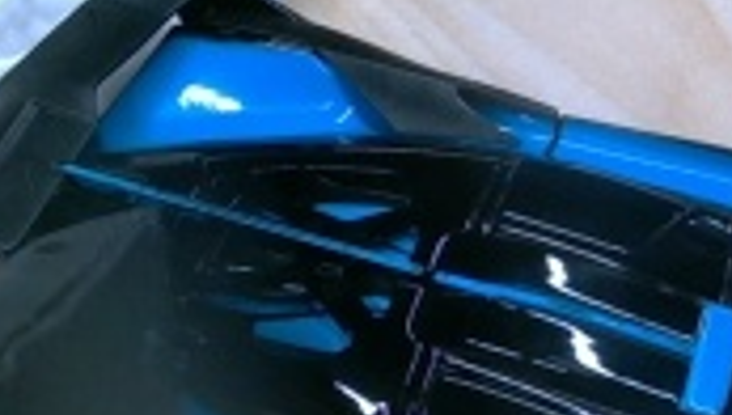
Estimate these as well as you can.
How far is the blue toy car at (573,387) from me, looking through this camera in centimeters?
8.5 centimeters

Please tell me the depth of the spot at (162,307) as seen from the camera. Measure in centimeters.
8.6 centimeters

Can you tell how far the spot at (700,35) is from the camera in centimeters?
14.4 centimeters

